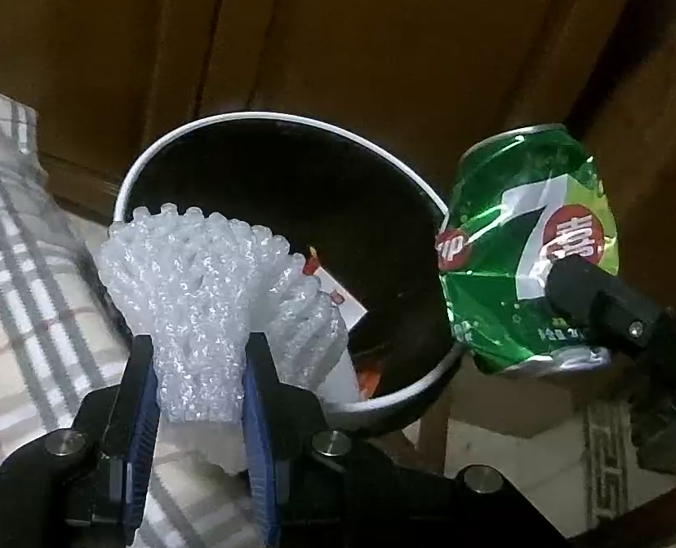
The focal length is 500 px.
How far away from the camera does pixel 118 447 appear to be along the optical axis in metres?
0.075

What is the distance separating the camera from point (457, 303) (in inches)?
6.66

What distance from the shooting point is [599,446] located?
0.965 meters

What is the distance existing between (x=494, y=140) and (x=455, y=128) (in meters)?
0.479

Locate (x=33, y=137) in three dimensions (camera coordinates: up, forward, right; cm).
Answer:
(10.5, 32.6, -23.2)

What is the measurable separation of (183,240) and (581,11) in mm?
572

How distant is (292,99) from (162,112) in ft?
0.601

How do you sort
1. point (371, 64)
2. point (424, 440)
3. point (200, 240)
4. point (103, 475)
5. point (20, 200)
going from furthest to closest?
point (424, 440), point (371, 64), point (20, 200), point (200, 240), point (103, 475)

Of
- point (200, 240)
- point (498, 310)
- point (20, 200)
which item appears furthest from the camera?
point (20, 200)

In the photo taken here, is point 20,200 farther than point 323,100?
No

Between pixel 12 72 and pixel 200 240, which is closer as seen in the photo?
pixel 200 240

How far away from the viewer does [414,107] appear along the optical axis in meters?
0.602

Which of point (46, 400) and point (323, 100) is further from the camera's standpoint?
point (323, 100)

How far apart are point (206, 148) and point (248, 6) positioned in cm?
32.0

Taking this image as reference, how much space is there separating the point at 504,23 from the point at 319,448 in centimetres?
56.8

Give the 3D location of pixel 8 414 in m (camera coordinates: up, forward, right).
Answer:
(-0.062, 0.166, -0.128)

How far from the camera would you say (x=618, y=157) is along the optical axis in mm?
593

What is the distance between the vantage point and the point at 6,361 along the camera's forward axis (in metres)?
0.177

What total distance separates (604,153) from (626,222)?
10.5cm

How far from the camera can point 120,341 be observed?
205mm

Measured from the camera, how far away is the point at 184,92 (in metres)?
0.603

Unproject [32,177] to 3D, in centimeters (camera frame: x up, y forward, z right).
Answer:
(6.0, 27.3, -19.2)

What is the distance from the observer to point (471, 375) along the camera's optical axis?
0.907 metres
